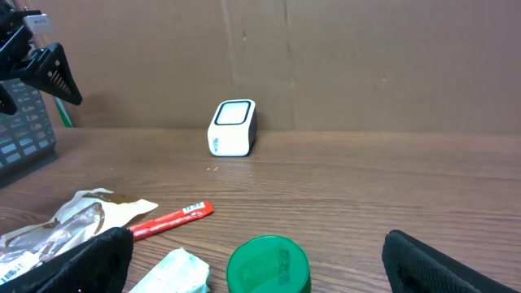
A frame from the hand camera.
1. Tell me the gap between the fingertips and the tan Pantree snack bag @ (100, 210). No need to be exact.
39 cm
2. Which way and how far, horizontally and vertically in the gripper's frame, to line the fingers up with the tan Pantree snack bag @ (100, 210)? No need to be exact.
24 cm to the left; 18 cm down
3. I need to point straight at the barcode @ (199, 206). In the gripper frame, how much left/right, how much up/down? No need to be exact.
9 cm to the left; 19 cm down
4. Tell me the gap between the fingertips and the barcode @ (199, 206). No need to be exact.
34 cm
